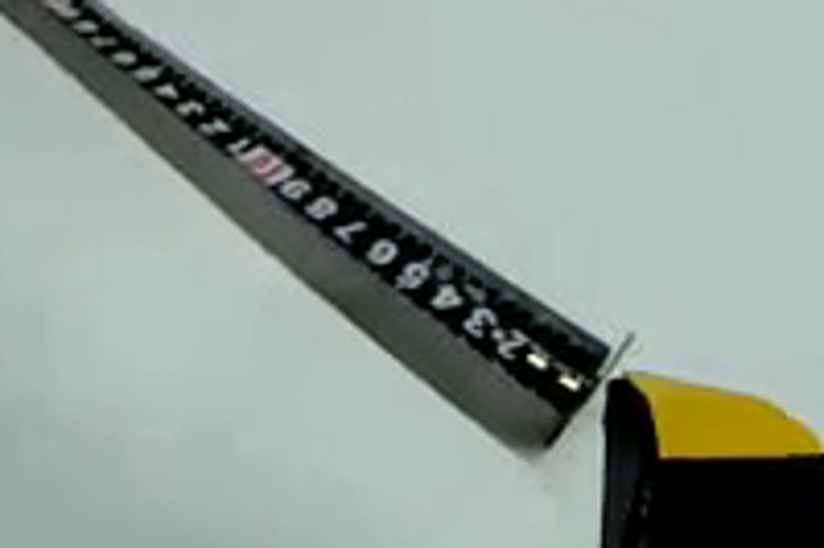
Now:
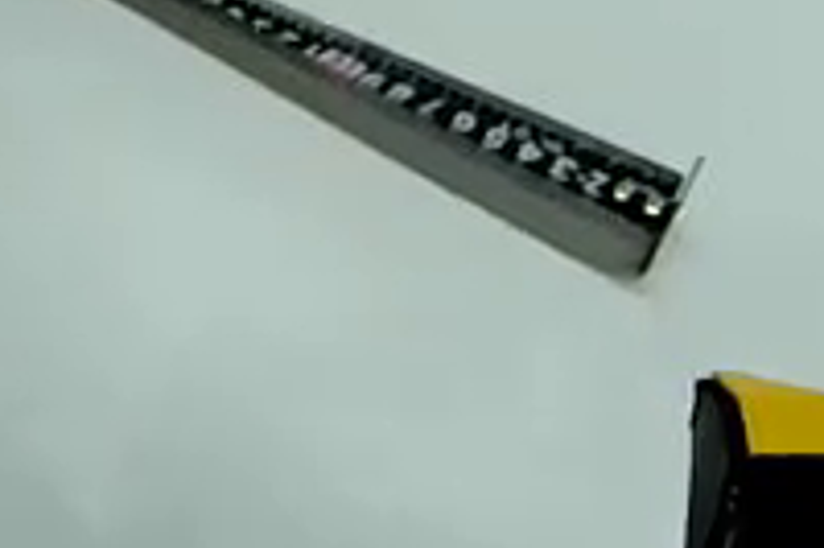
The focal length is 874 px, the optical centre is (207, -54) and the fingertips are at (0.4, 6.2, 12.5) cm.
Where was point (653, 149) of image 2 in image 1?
[581, 314]
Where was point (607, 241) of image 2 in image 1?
[516, 411]
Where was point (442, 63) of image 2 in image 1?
[372, 179]
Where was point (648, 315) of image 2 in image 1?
[542, 499]
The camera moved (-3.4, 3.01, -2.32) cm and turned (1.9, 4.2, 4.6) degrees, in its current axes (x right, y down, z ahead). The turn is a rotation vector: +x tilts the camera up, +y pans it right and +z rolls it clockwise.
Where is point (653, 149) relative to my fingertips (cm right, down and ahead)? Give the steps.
In image 1: (581, 314)
Lens distortion: too large to triangulate
Estimated depth ≈ 20.7 cm
Right of the camera ≈ 11.9 cm
Down from the camera ≈ 5.4 cm
From the fingertips = (right, down, depth) - fingertips = (11.9, 5.4, 20.7) - (0.4, 6.2, 12.5) = (11.5, -0.8, 8.2) cm
Is that point where the fingertips would close? no
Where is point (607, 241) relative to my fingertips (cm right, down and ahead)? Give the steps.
In image 1: (516, 411)
Lens distortion: too large to triangulate
Estimated depth ≈ 18.6 cm
Right of the camera ≈ 9.6 cm
Down from the camera ≈ 7.1 cm
From the fingertips = (right, down, depth) - fingertips = (9.6, 7.1, 18.6) - (0.4, 6.2, 12.5) = (9.2, 0.9, 6.1) cm
Is that point where the fingertips would close? no
